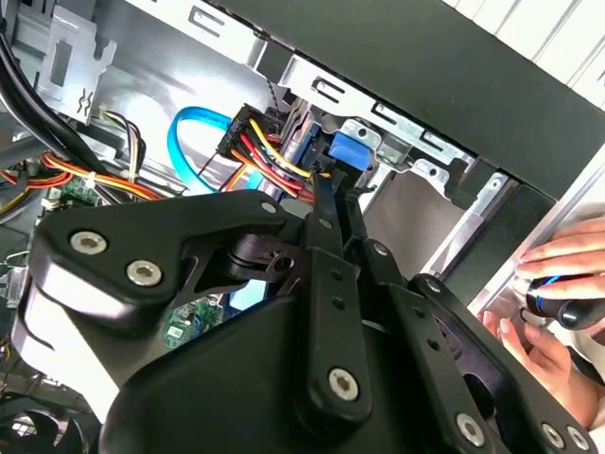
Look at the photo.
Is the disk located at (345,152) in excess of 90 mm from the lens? yes
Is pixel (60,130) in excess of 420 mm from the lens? no
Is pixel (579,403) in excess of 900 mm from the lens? no
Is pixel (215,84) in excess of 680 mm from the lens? no
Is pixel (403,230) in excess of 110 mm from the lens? yes
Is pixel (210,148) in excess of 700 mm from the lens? no
